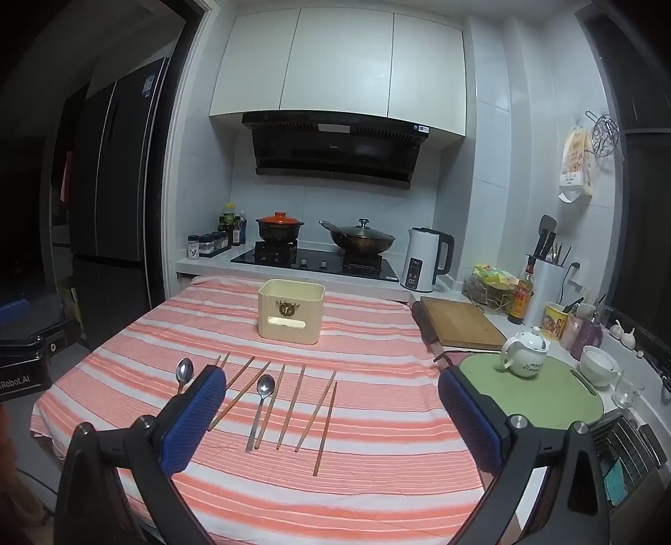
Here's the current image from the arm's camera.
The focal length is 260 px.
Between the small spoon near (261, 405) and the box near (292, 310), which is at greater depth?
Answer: The box is the more distant one.
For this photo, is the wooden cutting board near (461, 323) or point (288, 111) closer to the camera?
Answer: The wooden cutting board near (461, 323) is in front.
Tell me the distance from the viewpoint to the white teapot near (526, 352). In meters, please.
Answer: The camera is 0.411 m from the white teapot near (526, 352).
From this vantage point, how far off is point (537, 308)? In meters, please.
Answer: Looks like 0.701 m.
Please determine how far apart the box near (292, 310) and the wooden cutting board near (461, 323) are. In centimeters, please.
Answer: I get 47.6 cm.
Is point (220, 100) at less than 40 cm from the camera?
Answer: nope
